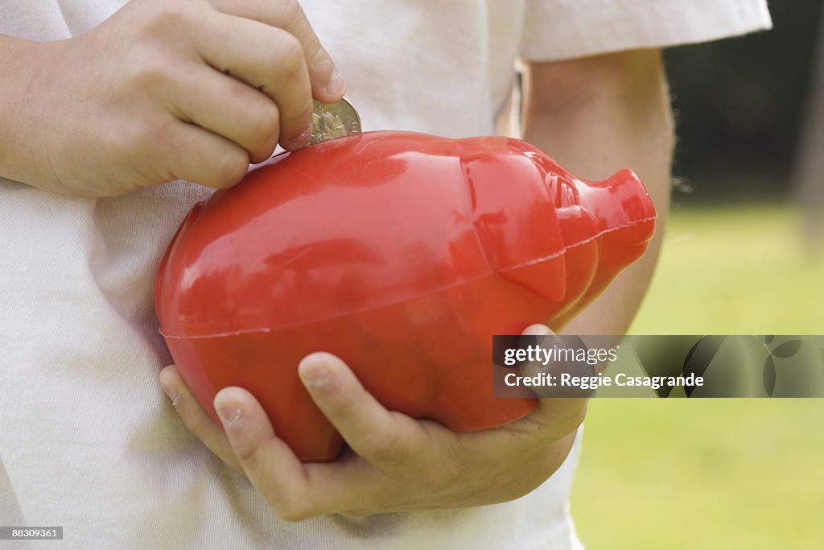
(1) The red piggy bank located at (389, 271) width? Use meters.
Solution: 0.094m
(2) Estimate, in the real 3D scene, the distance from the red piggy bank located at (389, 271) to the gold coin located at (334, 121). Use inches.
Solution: 3.3in
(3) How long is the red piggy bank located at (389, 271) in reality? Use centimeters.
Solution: 16.4cm
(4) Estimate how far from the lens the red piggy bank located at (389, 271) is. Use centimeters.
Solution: 45.5cm
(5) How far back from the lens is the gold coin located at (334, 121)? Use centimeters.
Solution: 51.5cm
